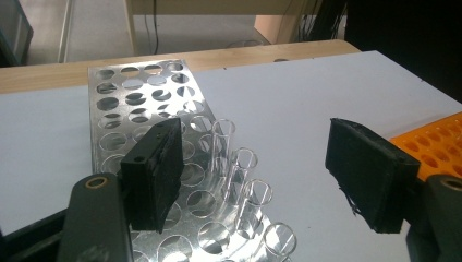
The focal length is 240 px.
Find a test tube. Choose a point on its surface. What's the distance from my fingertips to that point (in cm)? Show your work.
Where the fingertips would meet: at (252, 135), depth: about 11.2 cm
Test tube: at (220, 147), depth: about 18.9 cm
Ahead = object depth - fingertip depth = 18.9 - 11.2 = 7.7 cm
Right of the fingertips: about -1.8 cm
Down from the fingertips: about 1.1 cm
Total distance = sqrt(ahead^2 + right^2 + down^2) = sqrt(7.7^2 + (-1.8)^2 + 1.1^2) = 8.0 cm
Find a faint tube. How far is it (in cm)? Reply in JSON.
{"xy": [238, 175], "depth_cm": 17.5}
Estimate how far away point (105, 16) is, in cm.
203.7
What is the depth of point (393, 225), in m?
0.072
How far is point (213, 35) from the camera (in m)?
2.029
